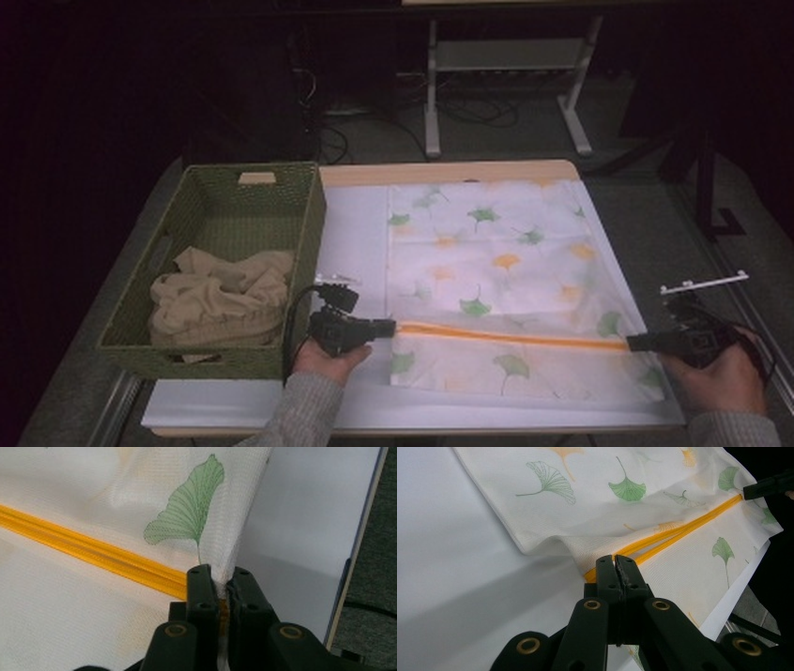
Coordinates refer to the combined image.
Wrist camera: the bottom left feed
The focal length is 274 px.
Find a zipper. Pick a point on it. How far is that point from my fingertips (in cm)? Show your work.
Where the fingertips would meet: pixel (211, 582), depth ≈ 11.2 cm
Zipper: pixel (49, 535), depth ≈ 14.6 cm
Forward = object depth - fingertip depth = 14.6 - 11.2 = 3.4 cm
Right of the fingertips ≈ -8.4 cm
Down from the fingertips ≈ -2.3 cm
Straight-line distance = sqrt(forward^2 + right^2 + down^2) = sqrt(3.4^2 + (-8.4)^2 + (-2.3)^2) = 9.3 cm
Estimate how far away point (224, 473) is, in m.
0.107
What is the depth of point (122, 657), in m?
0.121
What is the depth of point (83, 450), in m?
0.155
